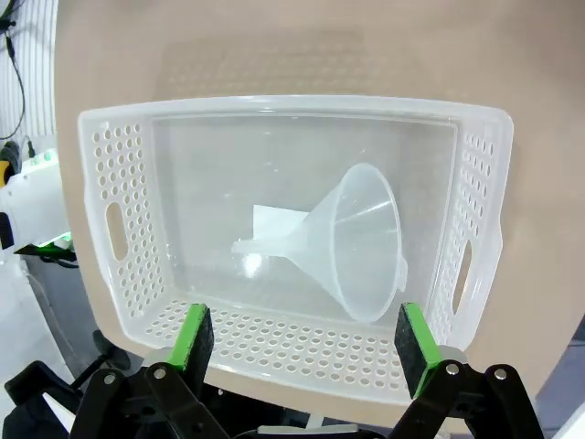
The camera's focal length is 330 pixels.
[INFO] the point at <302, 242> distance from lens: 28.2 cm
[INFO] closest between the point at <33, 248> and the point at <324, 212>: The point at <324, 212>
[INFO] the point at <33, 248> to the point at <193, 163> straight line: 43.0 cm
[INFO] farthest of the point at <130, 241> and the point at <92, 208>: The point at <130, 241>
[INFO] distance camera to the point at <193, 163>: 28.2 cm
